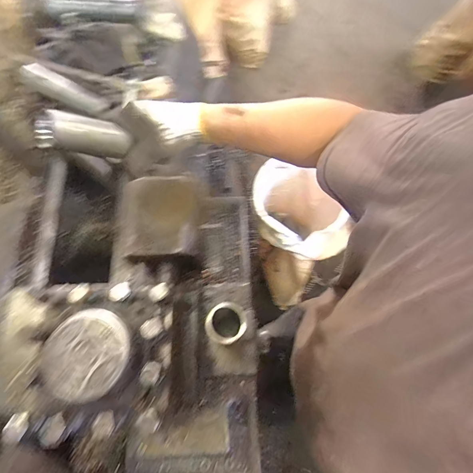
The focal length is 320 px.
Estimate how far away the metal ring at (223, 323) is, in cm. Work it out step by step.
Edges: (225, 301), (225, 345)
Physical span ≈ 5.2 cm
Span in the image = 345 − 301 = 44 px
Depth = focal length × physical span ÷ span in the image = 320 × 5.2 ÷ 44 = 37.8 cm
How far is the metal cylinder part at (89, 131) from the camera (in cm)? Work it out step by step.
Edges: (33, 127), (132, 141)
Physical span ≈ 12.2 cm
Span in the image = √((132 − 33)² + (141 − 127)²) = 100 px
Depth = focal length × physical span ÷ span in the image = 320 × 12.2 ÷ 100 = 39.0 cm
